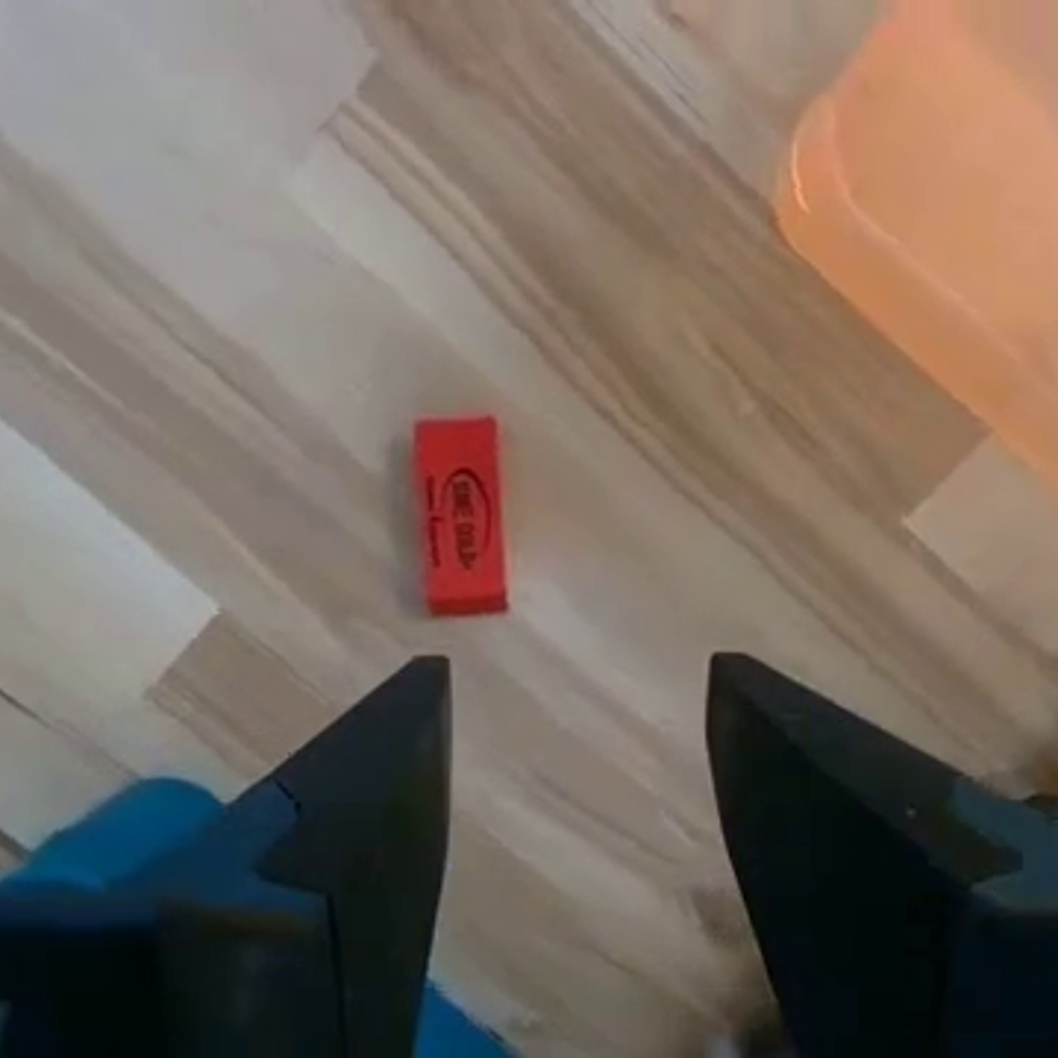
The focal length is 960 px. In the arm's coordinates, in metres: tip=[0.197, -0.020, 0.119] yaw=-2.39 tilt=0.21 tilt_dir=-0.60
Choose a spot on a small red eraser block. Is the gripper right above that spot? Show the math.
Small red eraser block: pixel (459, 445)
Where the gripper would land: (568, 523)
Offset right in the picture ≈ -0.026 m
Offset up in the picture ≈ 0.020 m
Picture right, in the arm's axes = (cos(yaw), sin(yaw)) = (cos(-2.39), sin(-2.39)) = (-0.731, -0.683)
Picture up, in the arm's axes = (-sin(yaw), cos(yaw)) = (0.683, -0.731)
Move = offset right · picture right + offset up · picture up = -0.026 · (-0.731, -0.683) + 0.020 · (0.683, -0.731) = (0.033, 0.003) m
Target = tip + move = (0.197, -0.020) + (0.033, 0.003) = (0.230, -0.017) m
Distance to move = √(0.033² + 0.003²) = 0.033 m
Lined up (within 0.02 m)? 0.033 ≥ 0.02, so no
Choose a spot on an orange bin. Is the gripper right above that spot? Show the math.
Orange bin: pixel (1021, 133)
Where the gripper would land: (568, 523)
Offset right in the picture ≈ 0.107 m
Offset up in the picture ≈ 0.093 m
Picture right, in the arm's axes = (cos(yaw), sin(yaw)) = (cos(-2.39), sin(-2.39)) = (-0.731, -0.683)
Picture up, in the arm's axes = (-sin(yaw), cos(yaw)) = (0.683, -0.731)
Move = offset right · picture right + offset up · picture up = 0.107 · (-0.731, -0.683) + 0.093 · (0.683, -0.731) = (-0.015, -0.141) m
Target = tip + move = (0.197, -0.020) + (-0.015, -0.141) = (0.182, -0.161) m
Distance to move = √((-0.015)² + (-0.141)²) = 0.142 m
Lined up (within 0.02 m)? 0.142 ≥ 0.02, so no
